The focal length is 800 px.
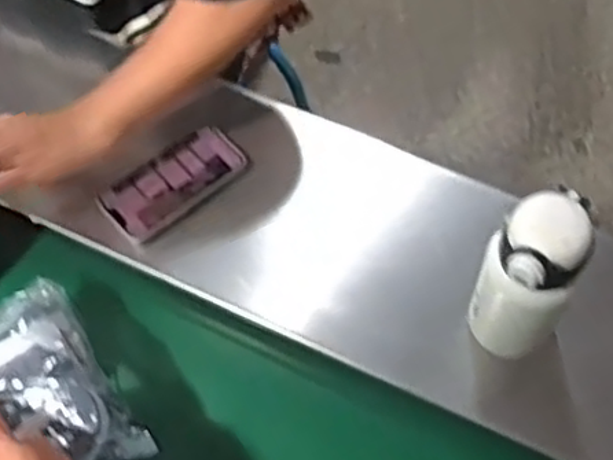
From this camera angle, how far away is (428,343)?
815 mm

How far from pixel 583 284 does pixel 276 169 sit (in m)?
0.342

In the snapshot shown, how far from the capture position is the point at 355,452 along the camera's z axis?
0.705m

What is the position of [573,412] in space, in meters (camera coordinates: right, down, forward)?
(0.248, 0.169, 0.716)

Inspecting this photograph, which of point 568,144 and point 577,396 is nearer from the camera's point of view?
point 577,396

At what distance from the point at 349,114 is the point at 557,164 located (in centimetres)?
48.1

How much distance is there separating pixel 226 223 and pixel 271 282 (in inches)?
3.22

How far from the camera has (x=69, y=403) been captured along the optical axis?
25.95 inches

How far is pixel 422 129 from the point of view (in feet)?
6.050

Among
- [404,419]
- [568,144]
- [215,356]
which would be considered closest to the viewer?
[404,419]

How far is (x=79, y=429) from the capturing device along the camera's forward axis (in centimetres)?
65.2

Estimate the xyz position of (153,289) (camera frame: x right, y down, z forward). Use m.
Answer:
(-0.155, 0.062, 0.822)

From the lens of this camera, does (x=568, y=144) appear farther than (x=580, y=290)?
Yes

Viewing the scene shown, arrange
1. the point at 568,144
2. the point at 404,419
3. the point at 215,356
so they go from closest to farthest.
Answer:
the point at 404,419 → the point at 215,356 → the point at 568,144

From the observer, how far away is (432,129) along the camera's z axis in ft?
5.849

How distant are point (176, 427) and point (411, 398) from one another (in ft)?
0.745

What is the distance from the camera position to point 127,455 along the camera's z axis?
65.0 centimetres

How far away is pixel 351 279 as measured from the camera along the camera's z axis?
83.2 centimetres

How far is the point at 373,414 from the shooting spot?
717mm

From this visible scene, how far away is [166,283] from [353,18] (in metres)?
1.182

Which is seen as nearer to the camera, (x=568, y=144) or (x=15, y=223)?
(x=15, y=223)

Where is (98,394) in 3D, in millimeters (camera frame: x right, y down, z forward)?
(-177, 141, 680)

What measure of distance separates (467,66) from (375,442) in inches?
54.75
